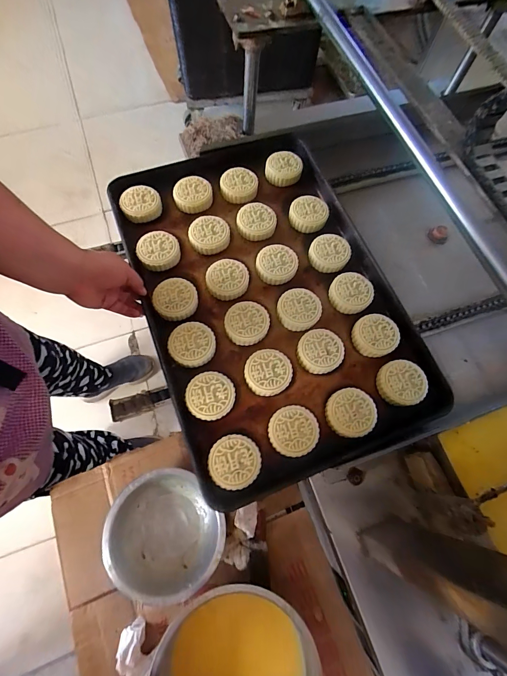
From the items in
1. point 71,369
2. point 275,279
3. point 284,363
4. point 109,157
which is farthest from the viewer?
point 109,157

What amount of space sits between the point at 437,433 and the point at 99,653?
61.7cm

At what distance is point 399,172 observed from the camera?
0.694 m

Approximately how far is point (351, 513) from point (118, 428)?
851 mm

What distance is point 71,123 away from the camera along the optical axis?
1627 millimetres

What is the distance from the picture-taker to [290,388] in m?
0.503

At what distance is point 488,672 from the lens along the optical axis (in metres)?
0.410

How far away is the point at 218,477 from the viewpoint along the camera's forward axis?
432mm

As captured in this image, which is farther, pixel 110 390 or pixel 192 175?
pixel 110 390

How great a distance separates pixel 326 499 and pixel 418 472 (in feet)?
0.562

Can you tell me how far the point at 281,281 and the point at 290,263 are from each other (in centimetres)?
3.5

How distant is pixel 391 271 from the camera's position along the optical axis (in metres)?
0.708

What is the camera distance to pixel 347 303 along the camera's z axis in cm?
53.8

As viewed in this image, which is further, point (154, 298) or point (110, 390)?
point (110, 390)

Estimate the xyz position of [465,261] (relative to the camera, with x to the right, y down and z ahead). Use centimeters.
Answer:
(42.1, -15.2, 63.8)

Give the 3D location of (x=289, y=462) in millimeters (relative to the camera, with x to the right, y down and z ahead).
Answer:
(51, 177, 453)

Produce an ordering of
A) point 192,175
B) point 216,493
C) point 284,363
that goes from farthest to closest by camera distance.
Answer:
point 192,175
point 284,363
point 216,493

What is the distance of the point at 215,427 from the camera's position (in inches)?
18.88

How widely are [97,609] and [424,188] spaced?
3.258ft

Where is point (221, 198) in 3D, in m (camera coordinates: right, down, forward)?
(-0.063, -0.273, 0.627)

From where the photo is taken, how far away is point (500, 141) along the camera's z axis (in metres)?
0.729

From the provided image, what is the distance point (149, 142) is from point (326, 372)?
5.426ft

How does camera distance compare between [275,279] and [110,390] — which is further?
[110,390]
